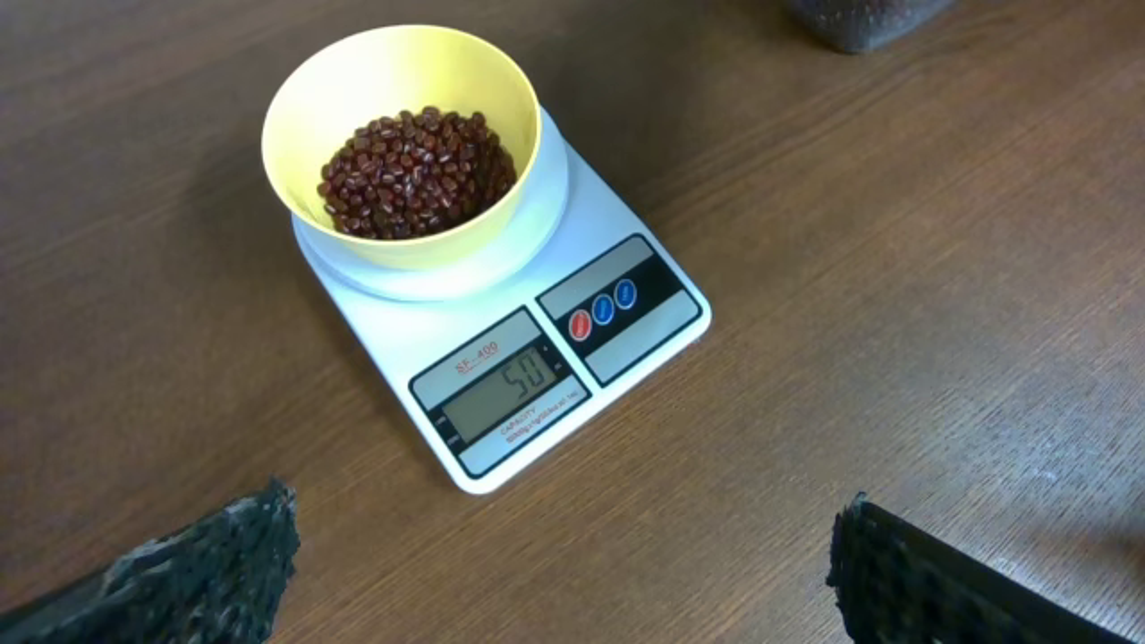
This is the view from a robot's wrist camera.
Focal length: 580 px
Turn the image a quarter turn counterclockwise. Which of the blue TARE button at pixel column 627, row 288 or the display at pixel column 510, row 385 would then be further left?
[A] the blue TARE button
[B] the display

A

If a curtain were drawn across the photo starting from the left edge, would the bowl at pixel column 390, row 70 be hidden before the centre is?
[A] yes
[B] no

A

